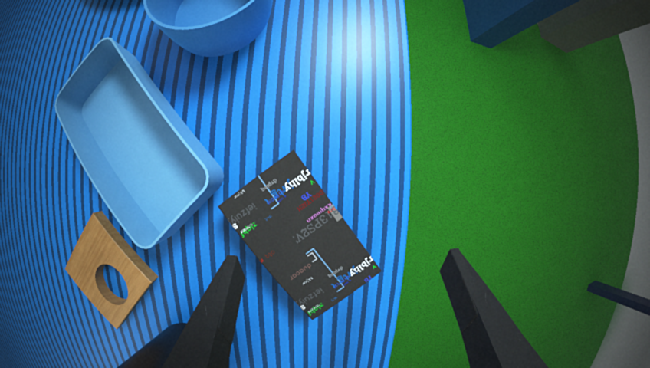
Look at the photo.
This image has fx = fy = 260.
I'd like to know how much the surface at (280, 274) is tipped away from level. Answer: 0 degrees.
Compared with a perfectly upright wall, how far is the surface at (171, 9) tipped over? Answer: 8 degrees.
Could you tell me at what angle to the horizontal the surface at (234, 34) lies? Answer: 86 degrees.
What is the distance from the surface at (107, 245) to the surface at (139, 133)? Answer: 0.088 m.
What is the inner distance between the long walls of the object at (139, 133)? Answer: 0.066 m.
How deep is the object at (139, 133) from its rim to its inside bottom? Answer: 0.032 m.
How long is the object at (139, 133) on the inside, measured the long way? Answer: 0.138 m.
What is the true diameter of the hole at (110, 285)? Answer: 0.035 m.
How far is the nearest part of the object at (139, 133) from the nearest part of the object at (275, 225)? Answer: 0.011 m.
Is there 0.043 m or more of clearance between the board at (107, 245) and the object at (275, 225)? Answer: Yep.
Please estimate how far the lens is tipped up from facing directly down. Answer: 8 degrees.
